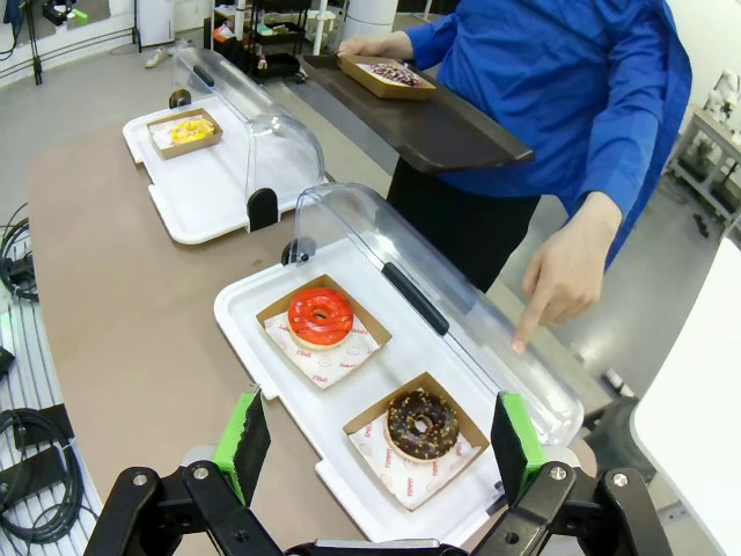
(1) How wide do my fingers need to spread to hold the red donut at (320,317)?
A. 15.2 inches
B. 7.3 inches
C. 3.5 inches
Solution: C. 3.5 inches
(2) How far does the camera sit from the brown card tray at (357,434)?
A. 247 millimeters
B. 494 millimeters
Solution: B. 494 millimeters
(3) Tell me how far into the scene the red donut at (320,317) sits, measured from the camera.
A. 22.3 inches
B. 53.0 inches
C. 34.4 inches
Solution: A. 22.3 inches
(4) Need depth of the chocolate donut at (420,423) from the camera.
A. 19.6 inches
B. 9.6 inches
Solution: A. 19.6 inches
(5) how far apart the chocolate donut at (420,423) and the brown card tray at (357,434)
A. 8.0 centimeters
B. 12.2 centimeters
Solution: A. 8.0 centimeters
